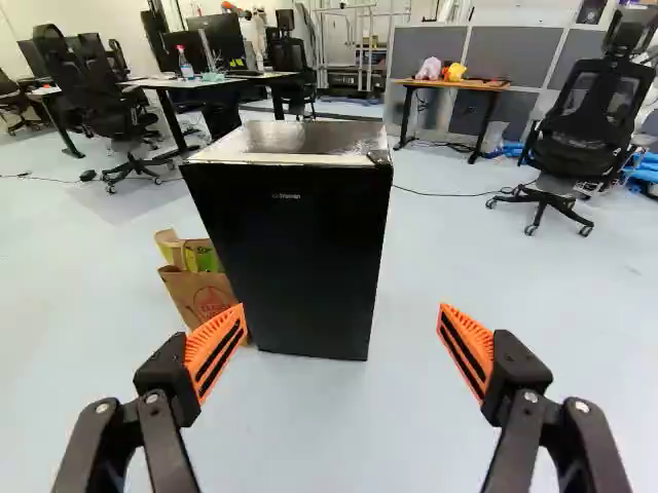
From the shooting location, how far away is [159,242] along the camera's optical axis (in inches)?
45.69

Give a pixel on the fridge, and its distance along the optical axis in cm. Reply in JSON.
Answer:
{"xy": [289, 236], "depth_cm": 60.4}

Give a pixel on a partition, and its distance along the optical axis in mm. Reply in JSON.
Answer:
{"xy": [514, 52], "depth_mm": 2307}

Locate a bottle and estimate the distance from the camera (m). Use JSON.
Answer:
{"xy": [186, 69], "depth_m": 2.054}

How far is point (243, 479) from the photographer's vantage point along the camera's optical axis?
704 mm

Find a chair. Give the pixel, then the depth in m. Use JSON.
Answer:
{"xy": [586, 123], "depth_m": 1.300}

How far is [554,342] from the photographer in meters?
1.028

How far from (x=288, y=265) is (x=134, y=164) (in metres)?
2.704

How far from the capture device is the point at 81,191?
2.271 m

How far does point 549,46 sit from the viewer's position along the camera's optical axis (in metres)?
2.166

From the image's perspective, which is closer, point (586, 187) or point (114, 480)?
point (114, 480)

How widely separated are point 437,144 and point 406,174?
1108 mm

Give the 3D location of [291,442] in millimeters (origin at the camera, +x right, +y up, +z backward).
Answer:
(-151, -593, -776)

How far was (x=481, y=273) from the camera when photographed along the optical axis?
134.5 centimetres

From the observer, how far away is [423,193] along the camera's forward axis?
2.068m

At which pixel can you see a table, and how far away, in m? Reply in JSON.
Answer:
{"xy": [473, 84], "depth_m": 2.297}

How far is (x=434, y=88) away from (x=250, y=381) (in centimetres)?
347.1

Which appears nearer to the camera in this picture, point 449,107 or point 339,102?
point 449,107

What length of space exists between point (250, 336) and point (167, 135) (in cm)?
380.2

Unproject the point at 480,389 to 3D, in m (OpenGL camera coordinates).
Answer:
(0.073, -0.069, -0.125)

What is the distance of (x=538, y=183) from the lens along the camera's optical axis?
1754 mm

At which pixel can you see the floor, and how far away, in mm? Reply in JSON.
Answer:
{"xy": [411, 412], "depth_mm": 838}

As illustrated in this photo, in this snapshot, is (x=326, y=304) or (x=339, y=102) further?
(x=339, y=102)
